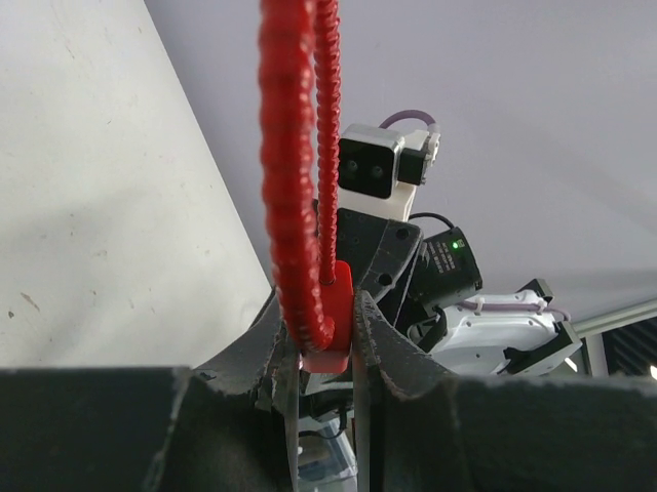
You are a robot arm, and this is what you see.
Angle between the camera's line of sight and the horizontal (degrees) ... 6
